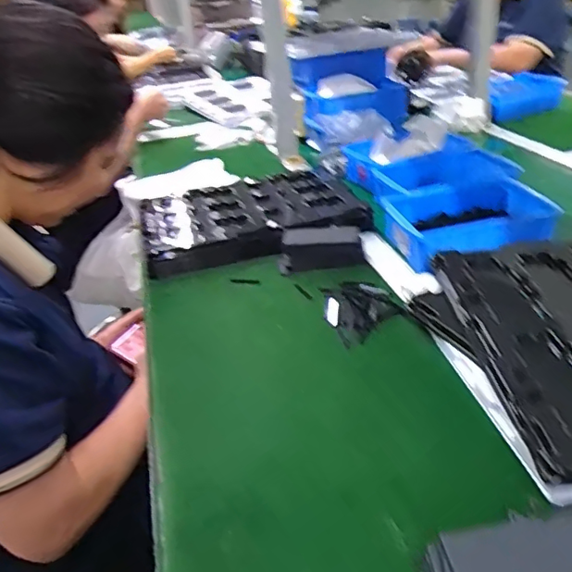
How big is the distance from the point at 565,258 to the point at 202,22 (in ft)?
6.66

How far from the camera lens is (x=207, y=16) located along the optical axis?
7.211ft

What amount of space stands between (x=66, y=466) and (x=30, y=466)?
0.04m

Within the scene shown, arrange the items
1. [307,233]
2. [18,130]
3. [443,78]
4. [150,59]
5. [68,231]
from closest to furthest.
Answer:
[18,130] → [307,233] → [68,231] → [443,78] → [150,59]

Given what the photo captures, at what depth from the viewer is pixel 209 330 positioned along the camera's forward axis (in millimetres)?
668

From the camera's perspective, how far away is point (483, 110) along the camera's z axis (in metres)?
1.19

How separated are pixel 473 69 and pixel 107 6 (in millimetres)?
873

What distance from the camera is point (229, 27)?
7.474 ft

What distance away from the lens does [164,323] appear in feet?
2.26

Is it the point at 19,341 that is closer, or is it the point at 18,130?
the point at 19,341

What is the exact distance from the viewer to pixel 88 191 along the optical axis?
0.63 meters

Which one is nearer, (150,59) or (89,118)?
(89,118)

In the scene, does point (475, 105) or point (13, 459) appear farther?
point (475, 105)

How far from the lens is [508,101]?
4.107ft

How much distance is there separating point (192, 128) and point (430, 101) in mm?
609

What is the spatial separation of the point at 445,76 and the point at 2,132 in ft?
4.12

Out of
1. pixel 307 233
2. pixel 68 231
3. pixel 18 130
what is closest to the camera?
pixel 18 130

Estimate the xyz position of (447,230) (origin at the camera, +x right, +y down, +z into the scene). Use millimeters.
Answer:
(200, -68, 684)

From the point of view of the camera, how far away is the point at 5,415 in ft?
1.63

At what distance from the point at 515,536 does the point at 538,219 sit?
0.44 m

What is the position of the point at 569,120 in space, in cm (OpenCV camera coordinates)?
(64.7, -37.7, 124.2)

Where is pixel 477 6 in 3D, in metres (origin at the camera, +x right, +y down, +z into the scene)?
(0.418, -0.612, 1.184)

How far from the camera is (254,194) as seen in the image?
3.056 ft
